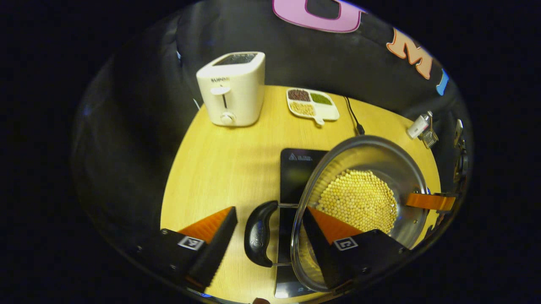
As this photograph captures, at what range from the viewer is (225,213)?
129mm

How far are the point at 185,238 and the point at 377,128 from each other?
0.56m

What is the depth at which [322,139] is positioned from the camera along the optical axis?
1.026 ft

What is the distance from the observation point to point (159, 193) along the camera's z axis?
1.391 ft

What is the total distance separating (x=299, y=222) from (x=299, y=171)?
114 mm

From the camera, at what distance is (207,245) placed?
6.8cm

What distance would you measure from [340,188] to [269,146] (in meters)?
0.17

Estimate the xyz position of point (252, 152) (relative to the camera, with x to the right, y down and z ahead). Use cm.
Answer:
(-3.9, -0.6, 28.2)

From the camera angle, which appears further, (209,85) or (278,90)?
(278,90)

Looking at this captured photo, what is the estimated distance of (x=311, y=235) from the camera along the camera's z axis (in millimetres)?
104

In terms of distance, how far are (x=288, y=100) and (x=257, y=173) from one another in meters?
0.27

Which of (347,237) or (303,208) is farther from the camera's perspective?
(303,208)

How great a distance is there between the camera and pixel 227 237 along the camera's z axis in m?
0.10

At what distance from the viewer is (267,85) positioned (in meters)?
0.43

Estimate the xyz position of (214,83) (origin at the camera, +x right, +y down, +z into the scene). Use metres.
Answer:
(-0.111, -0.158, 0.211)

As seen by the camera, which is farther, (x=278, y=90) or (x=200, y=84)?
(x=278, y=90)

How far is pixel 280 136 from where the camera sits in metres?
0.31

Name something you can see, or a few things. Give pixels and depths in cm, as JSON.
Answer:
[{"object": "black cooktop", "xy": [298, 173], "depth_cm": 21.8}, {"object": "pot", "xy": [363, 198], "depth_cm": 17.1}]
